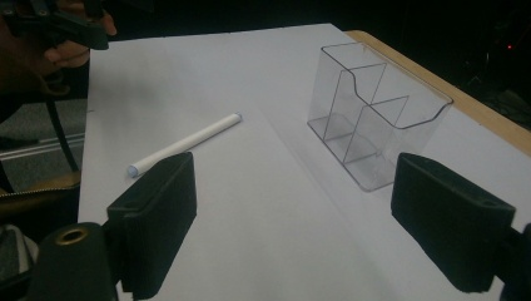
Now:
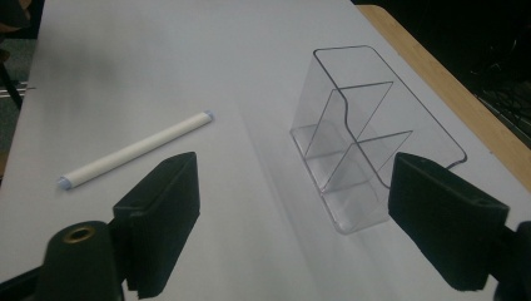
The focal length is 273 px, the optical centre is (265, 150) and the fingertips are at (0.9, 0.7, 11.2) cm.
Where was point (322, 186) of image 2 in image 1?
[342, 159]
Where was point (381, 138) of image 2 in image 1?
[387, 101]
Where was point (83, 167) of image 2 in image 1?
[146, 157]
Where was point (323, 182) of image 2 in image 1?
[342, 156]
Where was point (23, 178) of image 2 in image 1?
[97, 171]
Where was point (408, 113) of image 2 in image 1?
[403, 83]
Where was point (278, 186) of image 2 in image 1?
[305, 163]
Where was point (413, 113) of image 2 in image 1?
[407, 83]
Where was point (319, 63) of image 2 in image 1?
[328, 54]
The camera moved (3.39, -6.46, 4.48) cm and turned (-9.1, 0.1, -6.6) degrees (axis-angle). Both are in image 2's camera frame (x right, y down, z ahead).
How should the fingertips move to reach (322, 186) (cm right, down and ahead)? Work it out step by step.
In image 1: (342, 159)
Lens distortion: small
With the camera's turn undone = (342, 159) rotated by (9.1, -0.1, 6.6) degrees = (343, 124)
Parallax in y = 124 - 186 = -62 px
Pixels from centre = 124 - 150 = -26 px
Depth = (focal length · move down - pixels from centre · move ahead) / parallax = (273 · (-6.46) - (-26) · 4.48) / (-62) = (-1763.58 - (-116.48)) / (-62) = -1647.1 / (-62) = 26.6 cm
Right of the camera = (x - centre x) · depth / focal length = (322 - 265) · 26.6 / 273 = 5.6 cm
Down from the camera = (y - centre y) · depth / focal length = (186 - 150) · 26.6 / 273 = 3.5 cm
From the fingertips = (right, down, depth) - fingertips = (5.6, 3.5, 26.6) - (0.9, 0.7, 11.2) = (4.7, 2.8, 15.4) cm
Would closing now pinch that exact spot? no
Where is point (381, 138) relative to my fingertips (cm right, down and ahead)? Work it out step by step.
In image 1: (387, 101)
Lens distortion: small
With the camera's turn undone = (387, 101) rotated by (9.1, -0.1, 6.6) degrees = (399, 70)
Parallax in y = 70 - 138 = -68 px
Pixels from centre = 70 - 150 = -80 px
Depth = (focal length · move down - pixels from centre · move ahead) / parallax = (273 · (-6.46) - (-80) · 4.48) / (-68) = (-1763.58 - (-358.4)) / (-68) = -1405.18 / (-68) = 20.7 cm
Right of the camera = (x - centre x) · depth / focal length = (381 - 265) · 20.7 / 273 = 8.8 cm
Down from the camera = (y - centre y) · depth / focal length = (138 - 150) · 20.7 / 273 = -0.9 cm
From the fingertips = (right, down, depth) - fingertips = (8.8, -0.9, 20.7) - (0.9, 0.7, 11.2) = (7.9, -1.6, 9.5) cm
Would closing now pinch that exact spot? no
